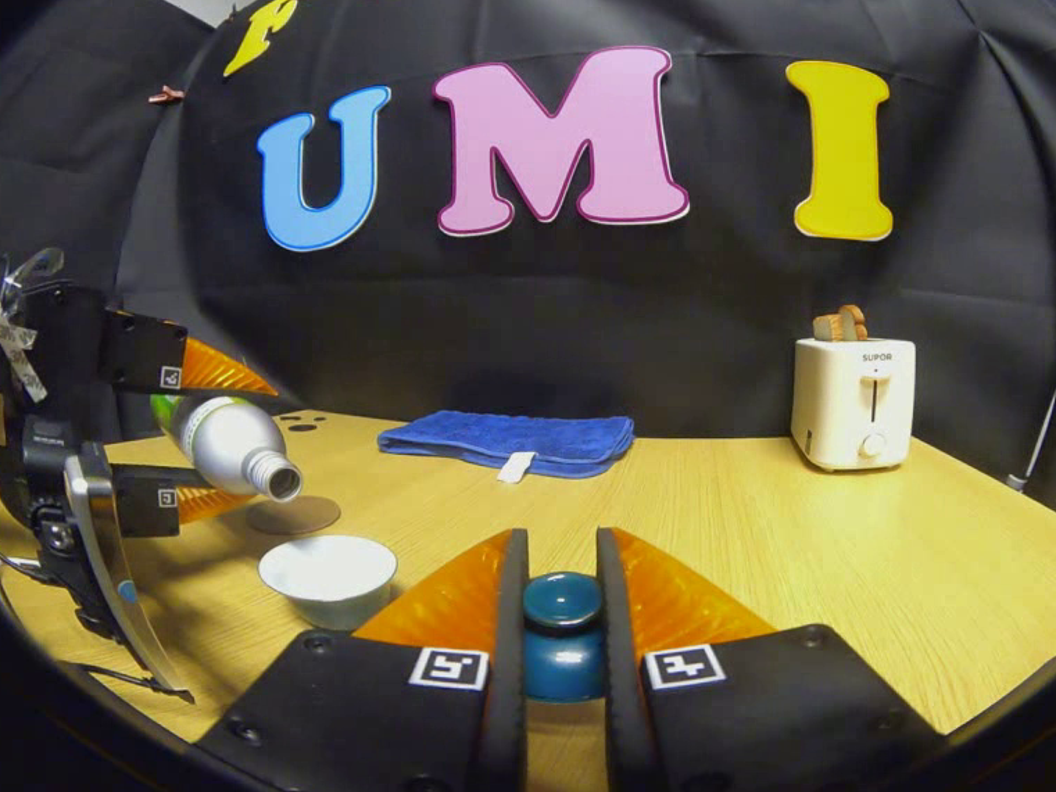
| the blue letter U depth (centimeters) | 72.1 |
